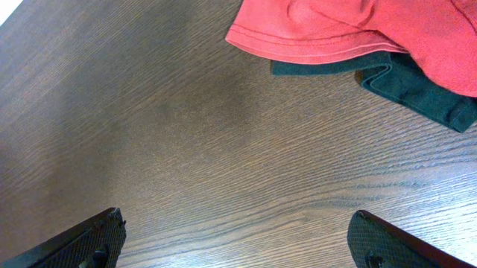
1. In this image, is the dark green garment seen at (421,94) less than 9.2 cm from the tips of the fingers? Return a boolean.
False
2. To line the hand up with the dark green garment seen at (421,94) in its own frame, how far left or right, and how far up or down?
Right: 13.9 cm and up: 2.3 cm
